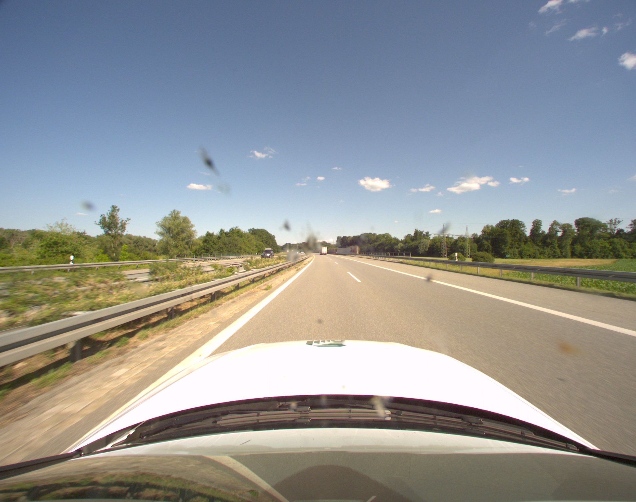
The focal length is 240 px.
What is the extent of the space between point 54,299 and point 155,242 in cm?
8108

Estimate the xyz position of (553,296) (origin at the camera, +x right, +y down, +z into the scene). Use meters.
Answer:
(7.12, 1.43, 7.34)

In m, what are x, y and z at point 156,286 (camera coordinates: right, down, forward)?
(-3.29, 0.73, 4.74)

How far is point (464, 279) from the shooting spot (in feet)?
39.6

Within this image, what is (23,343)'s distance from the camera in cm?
243

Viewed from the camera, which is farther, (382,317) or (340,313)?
(340,313)

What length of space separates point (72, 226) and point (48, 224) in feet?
5.40

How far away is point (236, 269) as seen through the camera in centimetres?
964

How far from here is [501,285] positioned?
9.73 meters

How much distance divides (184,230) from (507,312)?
75837 millimetres

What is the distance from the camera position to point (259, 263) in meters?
14.6

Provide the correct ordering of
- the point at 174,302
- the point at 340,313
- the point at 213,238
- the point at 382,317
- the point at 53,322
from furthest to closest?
the point at 213,238
the point at 340,313
the point at 382,317
the point at 174,302
the point at 53,322

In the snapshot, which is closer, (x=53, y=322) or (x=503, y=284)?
(x=53, y=322)

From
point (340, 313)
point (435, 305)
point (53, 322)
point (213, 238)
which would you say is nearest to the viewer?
point (53, 322)

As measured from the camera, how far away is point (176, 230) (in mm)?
64901

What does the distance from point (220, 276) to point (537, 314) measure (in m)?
8.40

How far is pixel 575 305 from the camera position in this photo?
611 cm

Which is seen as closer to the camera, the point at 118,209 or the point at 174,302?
the point at 174,302

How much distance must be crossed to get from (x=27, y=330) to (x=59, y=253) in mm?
29597

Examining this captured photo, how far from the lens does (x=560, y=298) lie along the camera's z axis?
280 inches

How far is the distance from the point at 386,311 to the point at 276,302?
3.32 meters

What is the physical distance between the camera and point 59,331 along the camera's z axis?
2.77 meters

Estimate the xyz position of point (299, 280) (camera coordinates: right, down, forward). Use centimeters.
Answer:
(-123, 165, 1274)
